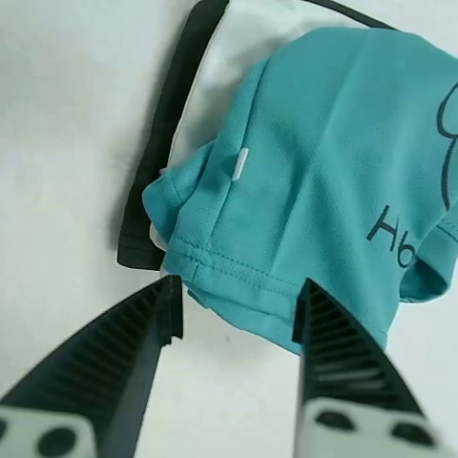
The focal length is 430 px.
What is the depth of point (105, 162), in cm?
24.8
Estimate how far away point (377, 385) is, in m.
0.087
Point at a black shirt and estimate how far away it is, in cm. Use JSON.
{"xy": [176, 105], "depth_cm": 23.3}
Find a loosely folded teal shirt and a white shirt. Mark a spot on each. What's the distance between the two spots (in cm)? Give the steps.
Loosely folded teal shirt: pixel (330, 162), depth: about 18.6 cm
White shirt: pixel (246, 38), depth: about 20.4 cm
Difference across the image: about 7.0 cm
Depth difference = 20.4 - 18.6 = 1.8 cm
Straight-line distance = sqrt(difference across the image^2 + depth difference^2) = sqrt(7.0^2 + 1.8^2) = 7.2 cm
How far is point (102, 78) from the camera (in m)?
0.241
